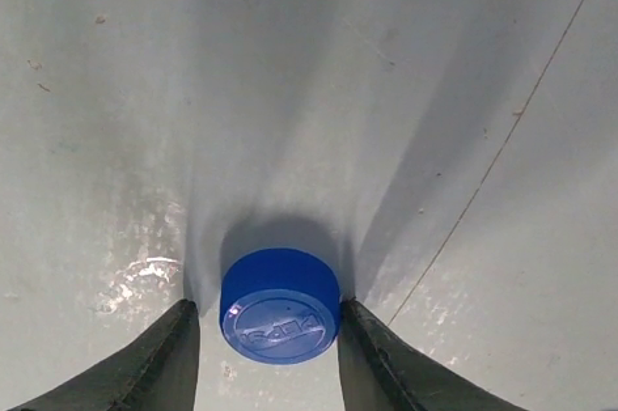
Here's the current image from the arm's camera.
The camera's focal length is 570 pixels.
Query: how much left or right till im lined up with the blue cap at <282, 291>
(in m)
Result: Right by 0.004m.
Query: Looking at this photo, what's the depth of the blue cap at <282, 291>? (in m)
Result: 0.131m.
